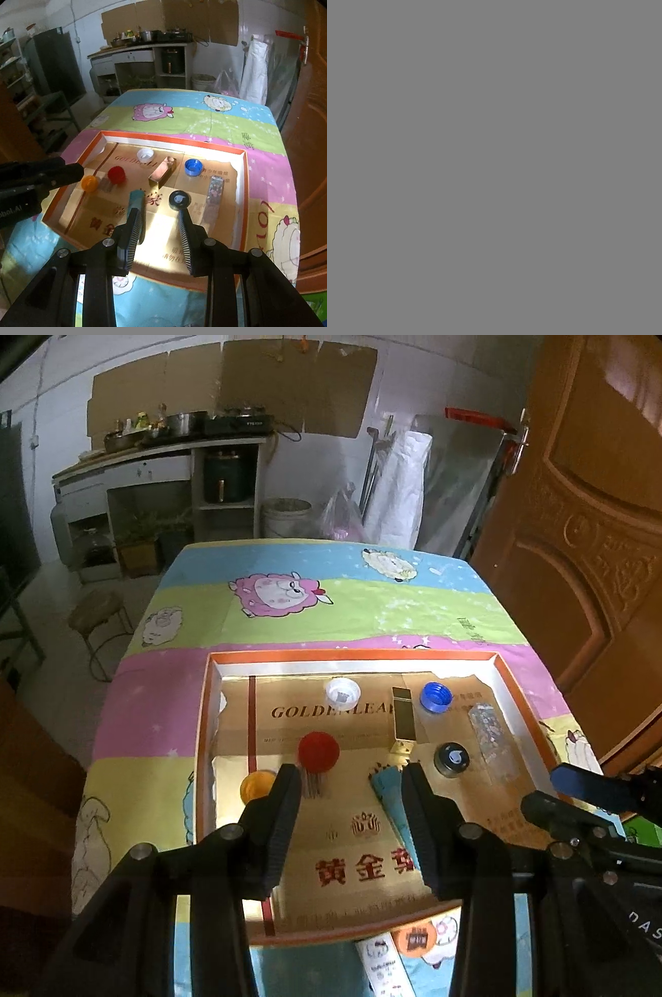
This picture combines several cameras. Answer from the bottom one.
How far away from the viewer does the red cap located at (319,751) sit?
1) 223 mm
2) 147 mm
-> 1
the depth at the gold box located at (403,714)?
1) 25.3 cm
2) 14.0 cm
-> 1
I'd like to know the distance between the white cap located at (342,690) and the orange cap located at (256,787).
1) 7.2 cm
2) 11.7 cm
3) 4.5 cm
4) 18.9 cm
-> 2
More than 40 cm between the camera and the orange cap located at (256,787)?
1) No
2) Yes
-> 1
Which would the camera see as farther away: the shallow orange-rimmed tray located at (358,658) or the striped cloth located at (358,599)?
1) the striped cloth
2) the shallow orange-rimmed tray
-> 1
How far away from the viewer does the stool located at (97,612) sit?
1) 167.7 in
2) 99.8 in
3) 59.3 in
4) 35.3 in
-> 4
